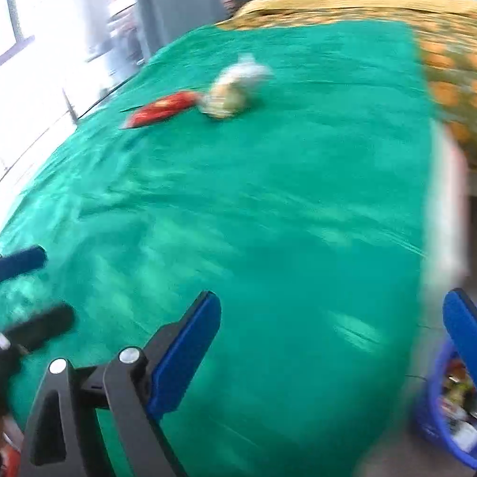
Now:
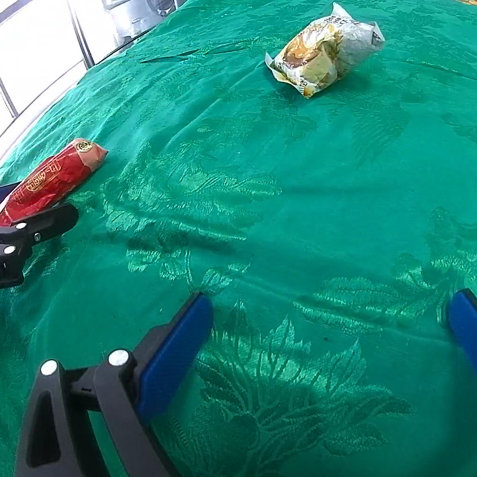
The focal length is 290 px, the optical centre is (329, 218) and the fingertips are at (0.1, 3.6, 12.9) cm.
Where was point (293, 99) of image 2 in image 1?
[217, 123]
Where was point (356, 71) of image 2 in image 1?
[257, 97]
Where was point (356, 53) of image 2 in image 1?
[252, 86]
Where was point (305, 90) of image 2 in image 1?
[224, 116]
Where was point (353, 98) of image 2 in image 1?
[254, 116]
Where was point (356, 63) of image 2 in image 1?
[254, 92]
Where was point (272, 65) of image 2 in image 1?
[206, 104]
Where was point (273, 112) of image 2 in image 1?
[204, 133]
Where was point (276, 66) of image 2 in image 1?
[206, 103]
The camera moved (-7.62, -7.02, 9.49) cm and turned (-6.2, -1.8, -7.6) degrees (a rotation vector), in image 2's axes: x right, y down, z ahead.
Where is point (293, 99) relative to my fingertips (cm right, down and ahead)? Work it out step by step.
Same point in image 1: (217, 123)
Lens distortion: too large to triangulate
Depth by eye ≈ 20.0 cm
Right of the camera ≈ -2.6 cm
Down from the camera ≈ -8.7 cm
Offset = (right, down, depth) - fingertips = (-2.6, -8.7, 20.0) - (0.1, 3.6, 12.9) = (-2.7, -12.3, 7.1) cm
If I closed now, would that point be between the fingertips? no
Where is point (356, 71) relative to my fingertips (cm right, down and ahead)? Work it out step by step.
Same point in image 1: (257, 97)
Lens distortion: too large to triangulate
Depth by eye ≈ 23.0 cm
Right of the camera ≈ 2.3 cm
Down from the camera ≈ -12.8 cm
Offset = (right, down, depth) - fingertips = (2.3, -12.8, 23.0) - (0.1, 3.6, 12.9) = (2.2, -16.4, 10.1) cm
If I closed now, would that point be between the fingertips? no
